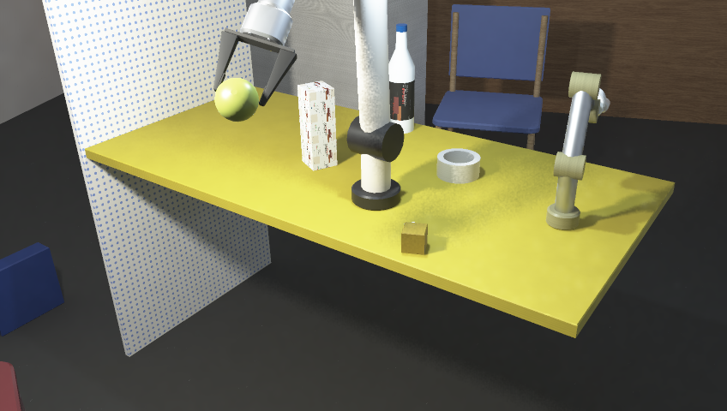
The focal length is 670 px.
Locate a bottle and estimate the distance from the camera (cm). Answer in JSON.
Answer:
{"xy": [402, 82], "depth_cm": 185.9}

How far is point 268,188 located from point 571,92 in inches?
28.61

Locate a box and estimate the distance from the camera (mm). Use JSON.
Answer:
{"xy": [317, 125], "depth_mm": 1666}

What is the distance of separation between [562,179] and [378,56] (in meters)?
0.457

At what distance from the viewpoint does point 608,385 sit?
80.90 inches

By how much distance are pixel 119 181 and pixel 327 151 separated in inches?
27.46

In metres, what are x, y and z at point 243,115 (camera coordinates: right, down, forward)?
(-0.196, -0.148, 1.103)

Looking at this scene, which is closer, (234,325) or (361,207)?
(361,207)

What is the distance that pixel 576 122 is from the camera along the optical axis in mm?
1374

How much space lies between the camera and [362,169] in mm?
1521

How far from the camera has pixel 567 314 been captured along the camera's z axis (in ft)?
3.845

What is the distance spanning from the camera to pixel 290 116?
2075 mm

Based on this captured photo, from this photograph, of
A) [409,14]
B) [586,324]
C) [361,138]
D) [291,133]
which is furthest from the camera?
[409,14]

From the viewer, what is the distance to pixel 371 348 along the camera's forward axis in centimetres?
223.0

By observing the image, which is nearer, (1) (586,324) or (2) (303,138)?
(2) (303,138)

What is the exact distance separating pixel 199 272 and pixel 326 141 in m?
0.926

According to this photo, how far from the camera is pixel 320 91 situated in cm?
163.1

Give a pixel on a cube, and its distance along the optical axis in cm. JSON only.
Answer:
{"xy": [414, 238], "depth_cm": 133.8}

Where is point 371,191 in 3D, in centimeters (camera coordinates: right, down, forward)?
(1.8, -3.2, 152.3)

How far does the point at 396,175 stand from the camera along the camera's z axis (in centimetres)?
168.5
